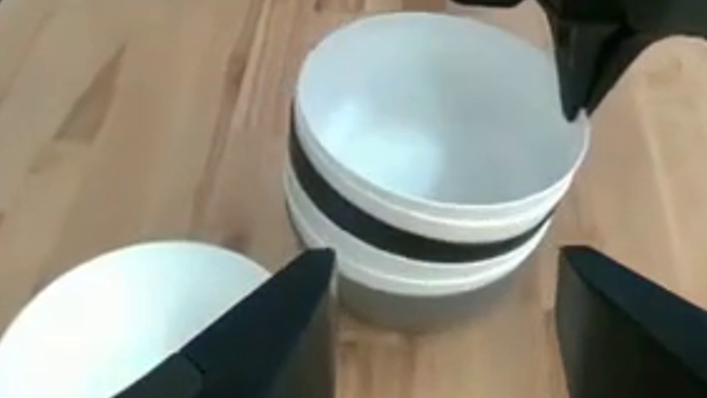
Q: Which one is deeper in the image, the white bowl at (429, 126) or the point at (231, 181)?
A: point at (231, 181)
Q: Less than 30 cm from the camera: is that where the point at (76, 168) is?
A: no
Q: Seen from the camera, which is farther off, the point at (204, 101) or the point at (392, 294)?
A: point at (204, 101)
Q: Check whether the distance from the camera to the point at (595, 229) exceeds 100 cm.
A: no
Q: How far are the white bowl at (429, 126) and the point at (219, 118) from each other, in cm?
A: 20.5
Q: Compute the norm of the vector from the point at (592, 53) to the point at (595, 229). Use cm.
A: 18.1
